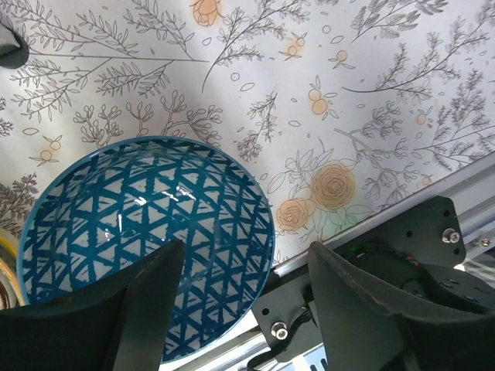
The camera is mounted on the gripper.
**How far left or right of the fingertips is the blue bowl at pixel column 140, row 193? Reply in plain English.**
About 6.0 centimetres to the left, I think.

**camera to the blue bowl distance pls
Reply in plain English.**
17.5 centimetres or so.

